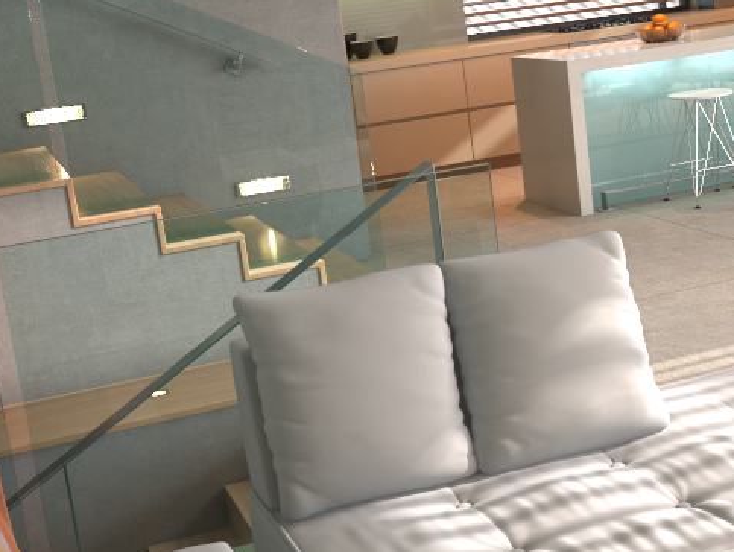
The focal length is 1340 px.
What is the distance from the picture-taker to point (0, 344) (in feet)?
17.9

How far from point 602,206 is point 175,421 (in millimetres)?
4668

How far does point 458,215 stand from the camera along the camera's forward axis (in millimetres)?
3727

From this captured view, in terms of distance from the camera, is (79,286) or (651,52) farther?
(651,52)

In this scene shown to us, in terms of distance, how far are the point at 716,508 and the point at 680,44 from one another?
17.8 feet

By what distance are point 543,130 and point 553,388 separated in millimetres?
5077

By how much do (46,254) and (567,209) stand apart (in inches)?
192

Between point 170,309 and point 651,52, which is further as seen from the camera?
point 651,52

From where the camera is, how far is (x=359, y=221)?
3.64m

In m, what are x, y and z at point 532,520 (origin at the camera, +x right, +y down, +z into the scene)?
(0.34, 0.51, 2.78)

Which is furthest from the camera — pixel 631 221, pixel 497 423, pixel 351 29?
pixel 351 29

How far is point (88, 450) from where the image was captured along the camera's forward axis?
139 inches

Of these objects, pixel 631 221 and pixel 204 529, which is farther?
pixel 631 221

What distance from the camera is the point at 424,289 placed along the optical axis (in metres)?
3.05

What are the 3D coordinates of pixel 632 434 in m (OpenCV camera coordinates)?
(0.63, 0.37, 3.14)

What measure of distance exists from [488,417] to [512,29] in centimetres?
764

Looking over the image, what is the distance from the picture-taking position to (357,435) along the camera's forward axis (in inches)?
116

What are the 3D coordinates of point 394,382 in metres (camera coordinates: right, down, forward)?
(0.06, 0.23, 2.97)

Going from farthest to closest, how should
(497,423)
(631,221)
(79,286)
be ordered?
(631,221), (79,286), (497,423)

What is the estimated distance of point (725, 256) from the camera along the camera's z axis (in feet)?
20.8

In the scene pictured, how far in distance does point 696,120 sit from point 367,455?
5069 mm

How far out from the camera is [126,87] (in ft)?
18.0

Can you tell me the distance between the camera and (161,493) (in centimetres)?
362
